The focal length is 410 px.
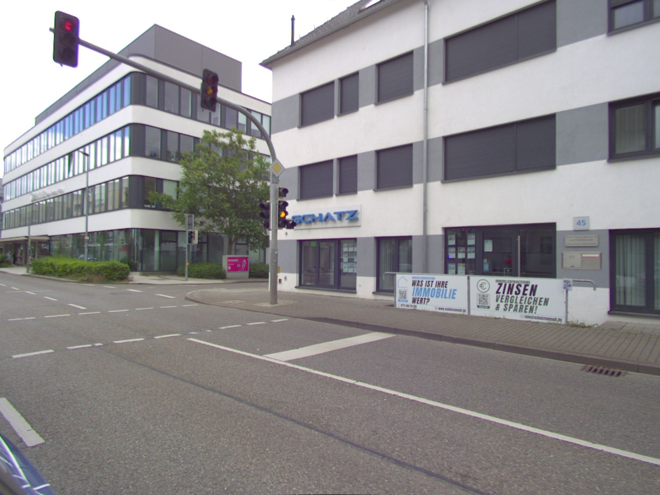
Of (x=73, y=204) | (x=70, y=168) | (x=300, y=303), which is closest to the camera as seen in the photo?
(x=300, y=303)

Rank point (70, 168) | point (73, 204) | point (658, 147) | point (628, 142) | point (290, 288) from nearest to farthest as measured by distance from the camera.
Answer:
point (658, 147) < point (628, 142) < point (290, 288) < point (73, 204) < point (70, 168)

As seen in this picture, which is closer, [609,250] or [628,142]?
[609,250]

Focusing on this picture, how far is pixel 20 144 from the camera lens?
168 ft

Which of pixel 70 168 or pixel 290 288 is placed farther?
pixel 70 168

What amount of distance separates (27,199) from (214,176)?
3359cm

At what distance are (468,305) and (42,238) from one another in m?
48.0

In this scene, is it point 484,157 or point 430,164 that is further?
point 430,164

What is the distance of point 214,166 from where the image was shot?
28.3 metres

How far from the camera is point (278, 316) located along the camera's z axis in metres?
11.4

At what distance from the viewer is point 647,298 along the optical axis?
8608 mm

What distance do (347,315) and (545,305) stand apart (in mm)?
4685

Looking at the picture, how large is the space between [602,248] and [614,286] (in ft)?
2.75

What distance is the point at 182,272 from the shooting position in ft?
102

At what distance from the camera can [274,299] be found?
15.4m

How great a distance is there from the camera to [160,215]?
101 ft

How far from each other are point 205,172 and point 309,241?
558 inches

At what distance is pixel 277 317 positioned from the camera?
11266 mm

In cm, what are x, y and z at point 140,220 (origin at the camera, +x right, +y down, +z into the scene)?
(-1368, -190, 2980)

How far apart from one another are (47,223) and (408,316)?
150 ft

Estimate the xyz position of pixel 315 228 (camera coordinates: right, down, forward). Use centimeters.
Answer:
(-50, -66, 1489)

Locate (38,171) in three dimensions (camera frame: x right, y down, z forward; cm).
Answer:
(-3191, -807, 4543)

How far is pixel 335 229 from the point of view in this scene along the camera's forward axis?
14.2 metres
